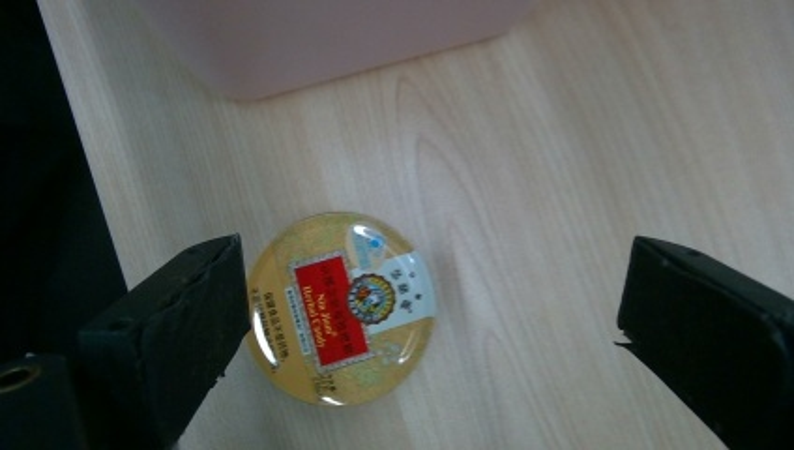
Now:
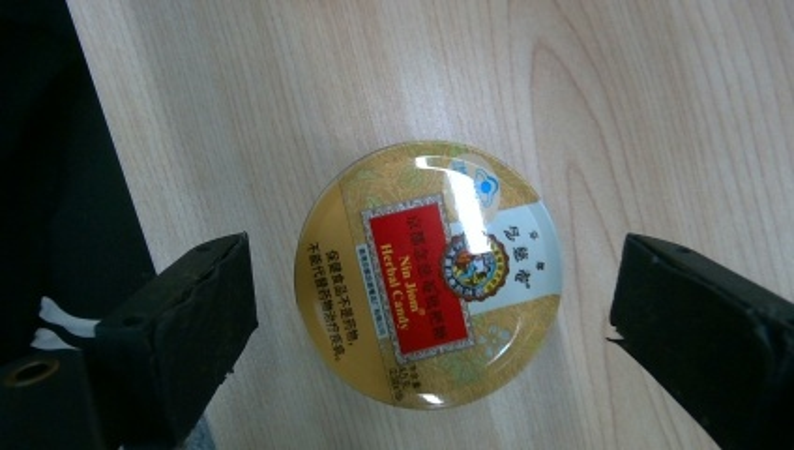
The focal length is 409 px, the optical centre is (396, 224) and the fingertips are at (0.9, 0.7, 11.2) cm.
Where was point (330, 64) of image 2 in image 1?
[270, 158]
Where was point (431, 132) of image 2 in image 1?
[345, 204]
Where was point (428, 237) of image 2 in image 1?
[336, 280]
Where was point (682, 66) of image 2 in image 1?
[524, 149]
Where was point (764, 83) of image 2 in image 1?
[583, 159]
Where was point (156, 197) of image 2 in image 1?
[138, 260]
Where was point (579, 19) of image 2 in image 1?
[448, 120]
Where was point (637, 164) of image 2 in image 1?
[499, 219]
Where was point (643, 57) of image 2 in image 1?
[496, 144]
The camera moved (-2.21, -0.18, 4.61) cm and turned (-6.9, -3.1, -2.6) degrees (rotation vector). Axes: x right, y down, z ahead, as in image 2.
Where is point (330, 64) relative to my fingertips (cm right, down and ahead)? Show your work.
Match in image 1: (270, 158)
Lens distortion: small
Without the rotation = (270, 158) rotated by (6.9, 3.1, 2.6) degrees = (295, 102)
Disparity in y = 102 − 64 = 38 px
Pixels from centre = 102 − 224 = -122 px
Depth = (focal length × move down − pixels from centre × move ahead) / disparity = (409 × (-0.18) − (-122) × 4.61) / 38 = (-73.62 − (-562.42)) / 38 = 488.8 / 38 = 12.9 cm
Right of the camera = (x − centre x) × depth / focal length = (330 − 396) × 12.9 / 409 = -2.1 cm
Down from the camera = (y − centre y) × depth / focal length = (64 − 224) × 12.9 / 409 = -5.0 cm
Offset = (right, down, depth) − fingertips = (-2.1, -5.0, 12.9) − (0.9, 0.7, 11.2) = (-3.0, -5.7, 1.7) cm
Would the fingertips close on that exact spot? no
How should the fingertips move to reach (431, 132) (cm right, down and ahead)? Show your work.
Match in image 1: (345, 204)
Lens distortion: small
Without the rotation = (345, 204) rotated by (6.9, 3.1, 2.6) degrees = (369, 153)
Disparity in x = 369 − 431 = -62 px
Pixels from centre = 369 − 396 = -27 px
Depth = (focal length × move right − pixels from centre × move ahead) / disparity = (409 × (-2.21) − (-27) × 4.61) / (-62) = (-903.89 − (-124.47)) / (-62) = -779.42 / (-62) = 12.6 cm
Right of the camera = (x − centre x) × depth / focal length = (431 − 396) × 12.6 / 409 = 1.1 cm
Down from the camera = (y − centre y) × depth / focal length = (132 − 224) × 12.6 / 409 = -2.8 cm
Offset = (right, down, depth) − fingertips = (1.1, -2.8, 12.6) − (0.9, 0.7, 11.2) = (0.2, -3.5, 1.4) cm
Would the fingertips close on that exact spot? no
